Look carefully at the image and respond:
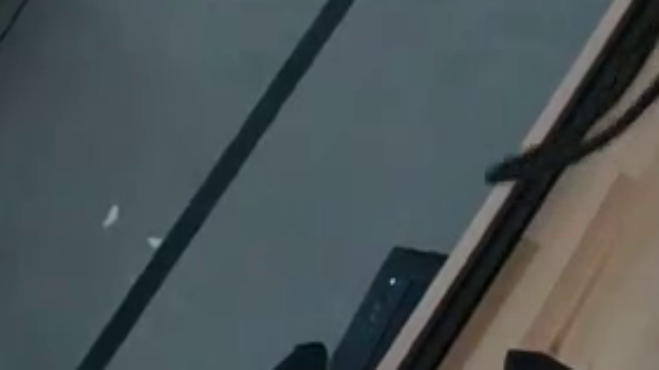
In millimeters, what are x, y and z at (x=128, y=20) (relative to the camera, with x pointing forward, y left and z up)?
(2248, 572, 466)

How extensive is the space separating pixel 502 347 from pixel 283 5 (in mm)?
1602

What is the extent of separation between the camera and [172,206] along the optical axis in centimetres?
185.8

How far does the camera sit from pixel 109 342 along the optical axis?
175.1cm

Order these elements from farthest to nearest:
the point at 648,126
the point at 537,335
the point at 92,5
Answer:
1. the point at 92,5
2. the point at 648,126
3. the point at 537,335

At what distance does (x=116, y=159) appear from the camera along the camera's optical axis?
2010mm

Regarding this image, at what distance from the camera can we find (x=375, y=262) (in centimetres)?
155.8

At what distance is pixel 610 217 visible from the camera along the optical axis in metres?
0.547

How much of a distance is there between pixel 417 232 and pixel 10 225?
1150 mm

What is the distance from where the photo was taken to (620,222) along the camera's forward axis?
54.2 cm

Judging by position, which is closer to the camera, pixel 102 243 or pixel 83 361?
pixel 83 361

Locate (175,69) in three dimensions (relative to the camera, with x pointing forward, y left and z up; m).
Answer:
(2.072, 0.406, 0.301)

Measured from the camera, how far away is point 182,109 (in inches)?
78.50

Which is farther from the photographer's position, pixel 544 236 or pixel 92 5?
pixel 92 5

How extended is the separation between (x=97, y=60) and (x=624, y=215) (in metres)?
1.928

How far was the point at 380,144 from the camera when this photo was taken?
1.684 metres

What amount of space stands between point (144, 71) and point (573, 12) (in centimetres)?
112.9

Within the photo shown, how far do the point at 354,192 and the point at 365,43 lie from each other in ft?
1.289

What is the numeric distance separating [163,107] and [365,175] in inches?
25.61

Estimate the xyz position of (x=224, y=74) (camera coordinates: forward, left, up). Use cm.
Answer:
(198.7, 26.4, 27.8)

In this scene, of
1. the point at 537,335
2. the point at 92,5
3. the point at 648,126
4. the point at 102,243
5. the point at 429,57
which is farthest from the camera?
the point at 92,5

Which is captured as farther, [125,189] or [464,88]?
[125,189]

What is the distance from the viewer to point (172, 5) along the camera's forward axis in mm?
2198
